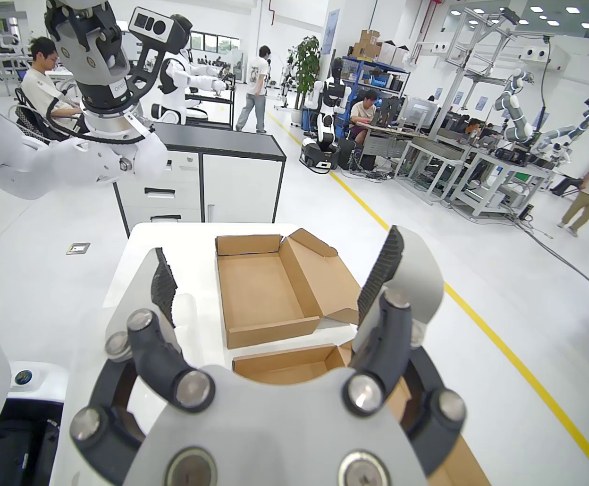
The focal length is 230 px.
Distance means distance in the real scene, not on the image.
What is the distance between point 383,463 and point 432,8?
8.061 m

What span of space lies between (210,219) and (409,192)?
3468mm

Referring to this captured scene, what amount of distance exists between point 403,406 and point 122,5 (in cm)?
763.3

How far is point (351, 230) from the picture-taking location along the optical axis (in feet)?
7.750

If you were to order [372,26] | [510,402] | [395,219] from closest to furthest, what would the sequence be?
[510,402] → [395,219] → [372,26]

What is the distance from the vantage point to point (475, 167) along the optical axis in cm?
341.5

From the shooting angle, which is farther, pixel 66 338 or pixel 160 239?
pixel 66 338

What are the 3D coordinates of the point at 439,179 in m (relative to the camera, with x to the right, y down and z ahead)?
(2.358, -1.044, 3.757)

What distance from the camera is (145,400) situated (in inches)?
15.07

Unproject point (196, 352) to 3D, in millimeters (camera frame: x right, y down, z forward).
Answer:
(-210, 230, 469)

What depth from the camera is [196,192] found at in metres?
1.009

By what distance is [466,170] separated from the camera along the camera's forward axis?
3.487m

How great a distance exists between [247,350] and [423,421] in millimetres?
488

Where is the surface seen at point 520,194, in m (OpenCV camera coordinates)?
(3.568, -0.755, 3.532)

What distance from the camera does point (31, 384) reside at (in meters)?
0.540

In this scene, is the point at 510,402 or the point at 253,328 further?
the point at 510,402

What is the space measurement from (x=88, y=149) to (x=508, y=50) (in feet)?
19.379

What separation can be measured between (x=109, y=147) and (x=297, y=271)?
0.501 meters

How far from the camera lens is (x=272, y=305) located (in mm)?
601

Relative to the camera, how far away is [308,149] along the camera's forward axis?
3.452 metres

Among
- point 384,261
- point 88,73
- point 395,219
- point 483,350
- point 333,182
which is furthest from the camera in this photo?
point 333,182

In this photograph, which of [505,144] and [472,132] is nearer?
[505,144]

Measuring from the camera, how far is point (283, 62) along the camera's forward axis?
5.719 m
